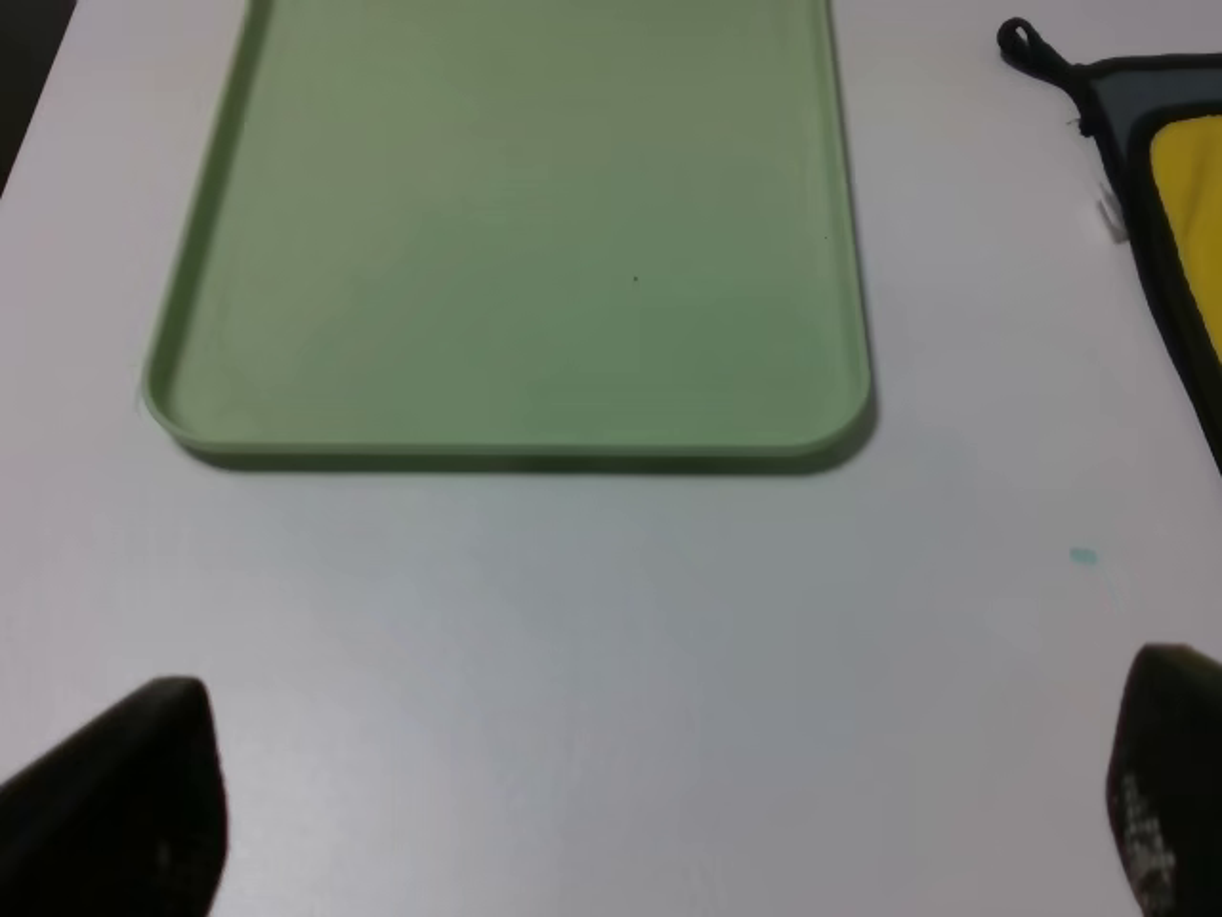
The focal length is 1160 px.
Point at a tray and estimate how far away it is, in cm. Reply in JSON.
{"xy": [516, 232], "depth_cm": 46.0}
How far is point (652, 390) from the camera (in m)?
0.418
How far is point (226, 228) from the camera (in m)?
0.469
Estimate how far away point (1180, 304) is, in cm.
42.0
